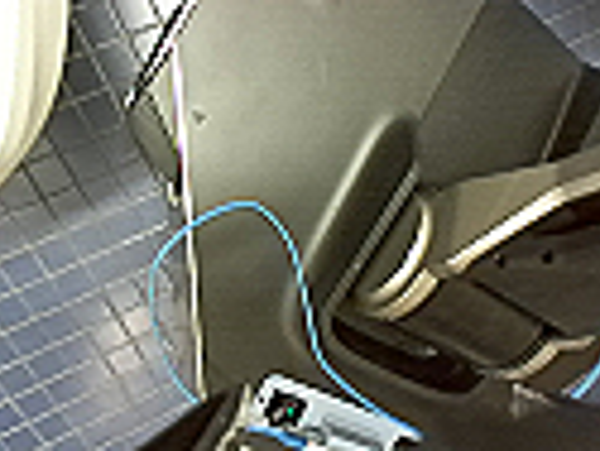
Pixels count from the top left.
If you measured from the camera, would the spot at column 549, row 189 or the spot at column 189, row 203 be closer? I'd say the spot at column 549, row 189.
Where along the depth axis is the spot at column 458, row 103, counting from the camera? About 481 mm from the camera.
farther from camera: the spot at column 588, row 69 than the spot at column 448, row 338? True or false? true
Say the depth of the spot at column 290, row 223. That's 386 mm.
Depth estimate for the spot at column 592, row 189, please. Depth: 259 mm.
